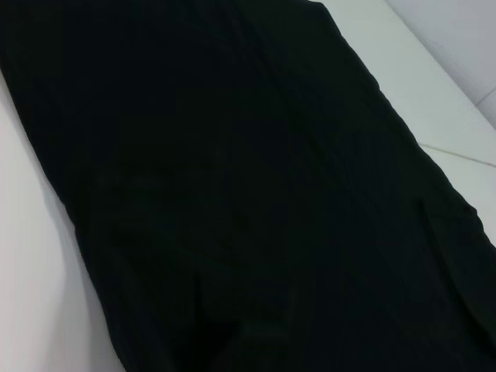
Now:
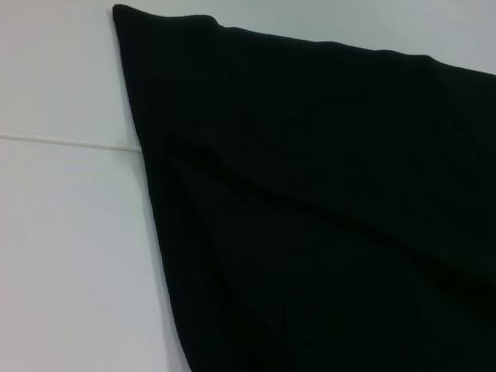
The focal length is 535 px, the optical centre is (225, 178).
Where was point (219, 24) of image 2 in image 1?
out of view
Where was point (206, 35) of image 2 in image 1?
out of view
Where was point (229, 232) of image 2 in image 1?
[79, 100]
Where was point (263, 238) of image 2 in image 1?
[107, 110]
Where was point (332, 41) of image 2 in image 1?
out of view
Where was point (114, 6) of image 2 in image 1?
out of view
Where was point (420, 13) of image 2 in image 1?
out of view
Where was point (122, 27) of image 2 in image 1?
out of view
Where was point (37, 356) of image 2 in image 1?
out of view
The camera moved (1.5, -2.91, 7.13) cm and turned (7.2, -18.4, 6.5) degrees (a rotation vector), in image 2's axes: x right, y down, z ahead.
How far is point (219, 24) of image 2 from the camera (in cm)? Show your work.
Match in image 1: out of view, so can't triangulate
Estimated depth: about 49.8 cm
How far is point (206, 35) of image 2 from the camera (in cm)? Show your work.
Match in image 1: out of view, so can't triangulate
Estimated depth: about 45.6 cm
